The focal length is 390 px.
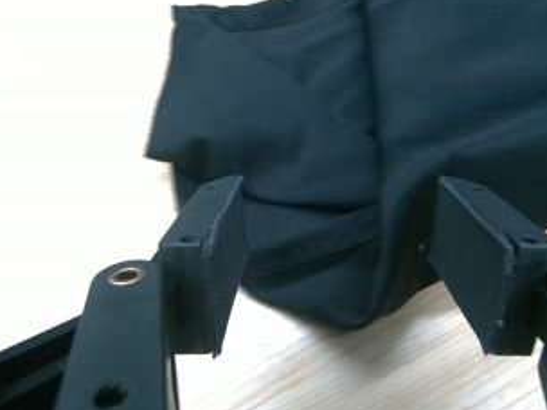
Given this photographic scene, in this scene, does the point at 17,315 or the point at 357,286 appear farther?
the point at 17,315

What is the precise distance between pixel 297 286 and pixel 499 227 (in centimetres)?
7.4

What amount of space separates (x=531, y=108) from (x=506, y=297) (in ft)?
0.284

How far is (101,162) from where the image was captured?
0.198 meters

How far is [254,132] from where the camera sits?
0.533 feet

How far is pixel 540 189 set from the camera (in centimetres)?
11.5

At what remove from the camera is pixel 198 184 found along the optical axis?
0.169m

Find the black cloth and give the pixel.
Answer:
[466,89]

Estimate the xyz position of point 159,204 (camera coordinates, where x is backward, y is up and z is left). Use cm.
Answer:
(-17.6, 0.0, 5.0)

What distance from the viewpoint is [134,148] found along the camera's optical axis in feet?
0.657

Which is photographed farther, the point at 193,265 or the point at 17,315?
the point at 17,315

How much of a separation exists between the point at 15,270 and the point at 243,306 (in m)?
0.100

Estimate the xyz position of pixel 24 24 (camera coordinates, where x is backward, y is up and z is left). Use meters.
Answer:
(-0.299, 0.132, 0.180)

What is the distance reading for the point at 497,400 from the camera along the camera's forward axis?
0.110 meters

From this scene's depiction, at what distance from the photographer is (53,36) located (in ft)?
0.924

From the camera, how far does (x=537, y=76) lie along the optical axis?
133 mm

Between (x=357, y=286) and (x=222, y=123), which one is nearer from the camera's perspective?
(x=357, y=286)

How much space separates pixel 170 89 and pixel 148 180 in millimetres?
43
